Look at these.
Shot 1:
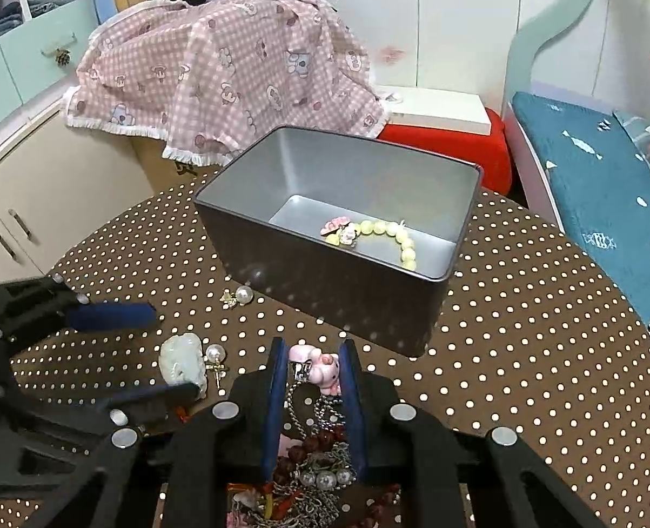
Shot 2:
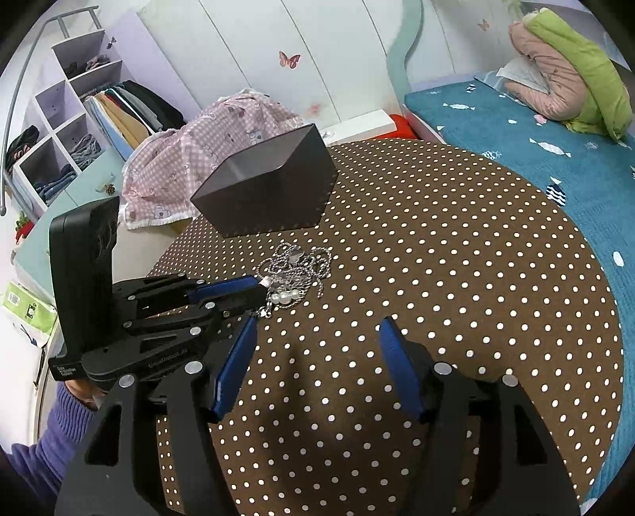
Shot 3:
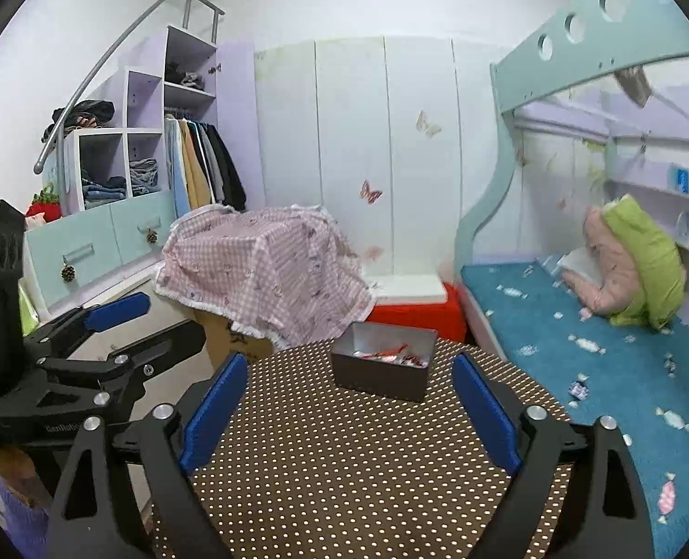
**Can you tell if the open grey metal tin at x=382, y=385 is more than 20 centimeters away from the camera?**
yes

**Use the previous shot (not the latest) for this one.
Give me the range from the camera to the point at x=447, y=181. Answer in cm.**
The camera sees the point at x=447, y=181 at a depth of 19.3 centimeters.

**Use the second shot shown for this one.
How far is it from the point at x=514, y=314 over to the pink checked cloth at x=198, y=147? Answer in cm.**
The vector from the point at x=514, y=314 to the pink checked cloth at x=198, y=147 has a length of 90.2 centimeters.

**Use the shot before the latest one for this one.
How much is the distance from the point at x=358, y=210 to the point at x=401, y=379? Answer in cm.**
The vector from the point at x=358, y=210 to the point at x=401, y=379 has a length of 16.4 centimeters.

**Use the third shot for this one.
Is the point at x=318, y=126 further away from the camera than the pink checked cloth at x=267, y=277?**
yes

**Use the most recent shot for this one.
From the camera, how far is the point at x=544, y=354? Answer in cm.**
Looking through the camera, the point at x=544, y=354 is about 77.4 centimeters away.

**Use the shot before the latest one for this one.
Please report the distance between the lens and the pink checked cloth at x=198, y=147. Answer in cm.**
The pink checked cloth at x=198, y=147 lies at roughly 71.2 centimeters from the camera.

